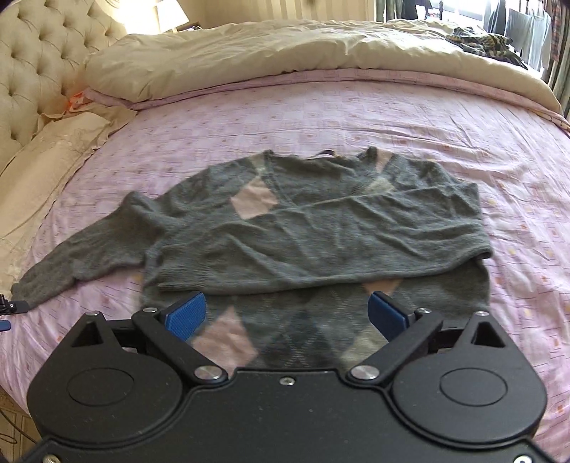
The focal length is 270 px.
Please give distance of the point at 435,266 from the point at 155,26. In cm, please. Round it. The distance is about 198cm.
closer one? the point at 196,167 / the point at 438,82 The point at 196,167 is the nearer one.
Find the depth of the point at 315,157. In cm, please. Round it. Maybe 39cm.
What is the depth value of the point at 252,201, in cm? Round it. Depth: 34cm.
whats closer to the camera the point at 499,298 or the point at 155,26 The point at 499,298 is the nearer one.
Work out how far the point at 435,266 is from the camera's viewpoint. In cm, please. Round it. Estimated at 25cm.
